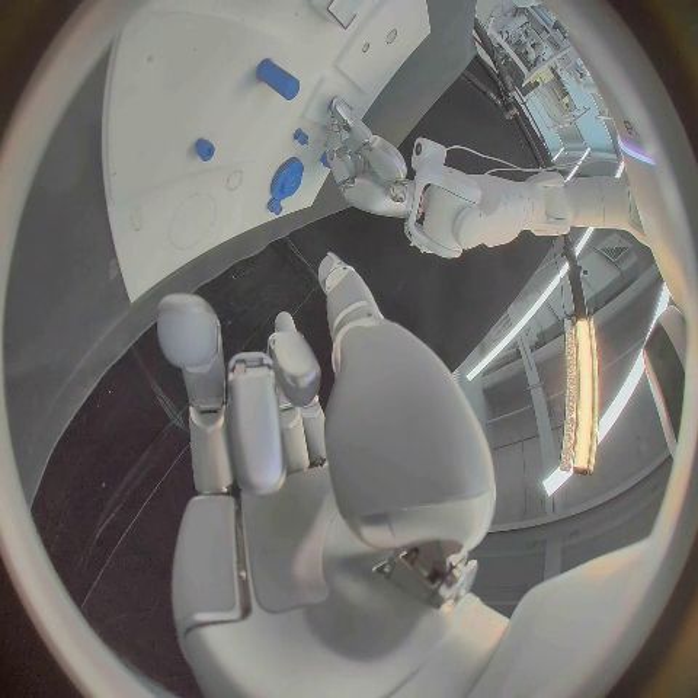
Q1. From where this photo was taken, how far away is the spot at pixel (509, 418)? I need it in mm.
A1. 2214 mm, roughly.

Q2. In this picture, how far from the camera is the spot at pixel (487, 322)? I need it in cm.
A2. Its depth is about 107.3 cm.

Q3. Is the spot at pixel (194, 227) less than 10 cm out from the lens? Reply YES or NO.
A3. NO

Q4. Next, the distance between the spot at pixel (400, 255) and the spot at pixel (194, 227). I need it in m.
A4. I'd say 1.017 m.

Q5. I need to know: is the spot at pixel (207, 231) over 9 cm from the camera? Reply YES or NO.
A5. YES

